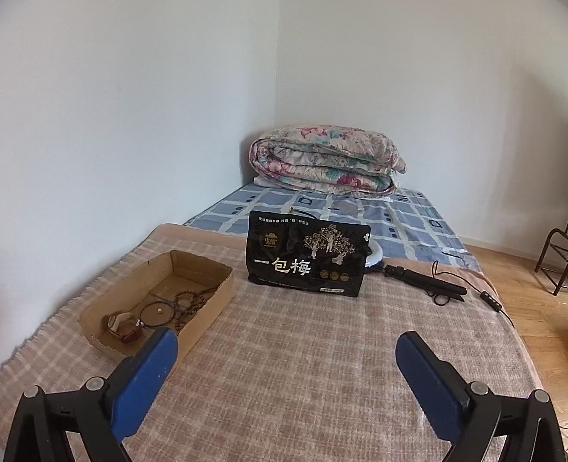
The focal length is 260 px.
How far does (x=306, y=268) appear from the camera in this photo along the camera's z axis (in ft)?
1.686

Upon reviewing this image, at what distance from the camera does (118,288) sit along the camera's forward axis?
397 millimetres

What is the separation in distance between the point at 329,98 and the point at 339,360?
154.9 centimetres

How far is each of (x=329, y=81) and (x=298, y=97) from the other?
0.229 m

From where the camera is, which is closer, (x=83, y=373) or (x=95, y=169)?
(x=83, y=373)

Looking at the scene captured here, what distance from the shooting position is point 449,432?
0.052 m

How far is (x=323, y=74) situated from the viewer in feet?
4.748

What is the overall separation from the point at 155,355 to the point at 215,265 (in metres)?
0.416

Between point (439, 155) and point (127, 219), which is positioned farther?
point (439, 155)

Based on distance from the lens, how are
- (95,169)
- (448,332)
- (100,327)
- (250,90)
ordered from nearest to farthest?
1. (100,327)
2. (448,332)
3. (95,169)
4. (250,90)

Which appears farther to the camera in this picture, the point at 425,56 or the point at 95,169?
the point at 425,56

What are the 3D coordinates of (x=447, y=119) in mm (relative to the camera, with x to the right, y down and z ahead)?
(1036, -739, 1350)

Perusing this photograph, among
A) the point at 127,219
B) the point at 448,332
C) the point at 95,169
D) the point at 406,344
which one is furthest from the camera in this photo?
the point at 127,219

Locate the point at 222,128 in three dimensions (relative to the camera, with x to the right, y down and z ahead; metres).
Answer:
(-0.253, -0.433, 1.028)

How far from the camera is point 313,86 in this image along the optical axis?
1.492 metres

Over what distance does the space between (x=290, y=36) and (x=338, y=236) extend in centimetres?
156.0

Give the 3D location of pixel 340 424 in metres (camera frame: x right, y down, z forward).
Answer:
(0.072, 0.240, 0.261)

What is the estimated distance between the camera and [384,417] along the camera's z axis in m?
0.266

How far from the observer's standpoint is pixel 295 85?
151.7 centimetres

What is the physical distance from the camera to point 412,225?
98.5 cm

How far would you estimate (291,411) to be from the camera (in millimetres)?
281

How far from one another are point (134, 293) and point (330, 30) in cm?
174.7

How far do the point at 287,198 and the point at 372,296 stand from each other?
715 millimetres
